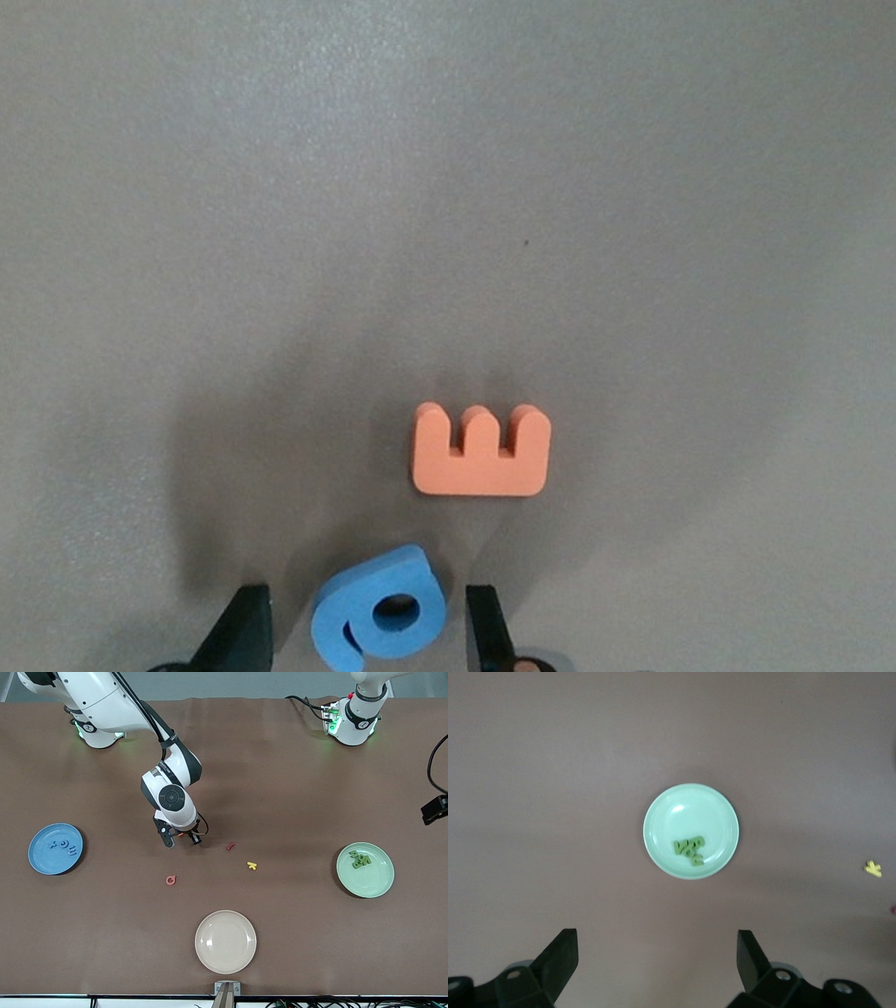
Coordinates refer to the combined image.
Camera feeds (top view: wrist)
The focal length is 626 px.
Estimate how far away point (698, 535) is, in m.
0.163
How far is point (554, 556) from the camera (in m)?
0.161
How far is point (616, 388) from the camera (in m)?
0.153
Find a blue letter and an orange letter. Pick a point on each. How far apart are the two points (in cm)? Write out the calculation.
Blue letter: at (381, 609), depth ≈ 15.8 cm
Orange letter: at (481, 448), depth ≈ 14.5 cm
Difference in the image plane ≈ 4.8 cm
Depth difference = 15.8 - 14.5 = 1.3 cm
Total distance = √(difference in the image plane² + depth difference²) = √(4.8² + 1.3²) = 5.0 cm
